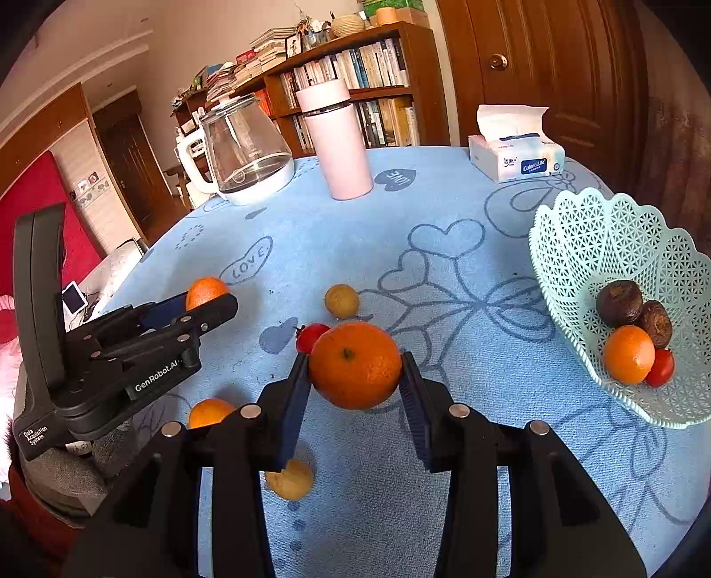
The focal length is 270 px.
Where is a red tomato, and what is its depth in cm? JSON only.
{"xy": [307, 336], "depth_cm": 18.0}
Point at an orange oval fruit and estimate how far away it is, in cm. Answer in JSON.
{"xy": [354, 362], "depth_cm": 10.1}
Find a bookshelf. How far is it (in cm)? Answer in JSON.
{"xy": [425, 91], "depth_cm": 77.2}
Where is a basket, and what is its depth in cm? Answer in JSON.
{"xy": [586, 249], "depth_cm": 17.4}
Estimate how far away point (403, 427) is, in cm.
14.2
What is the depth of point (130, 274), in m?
0.37
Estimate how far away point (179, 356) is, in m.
0.11
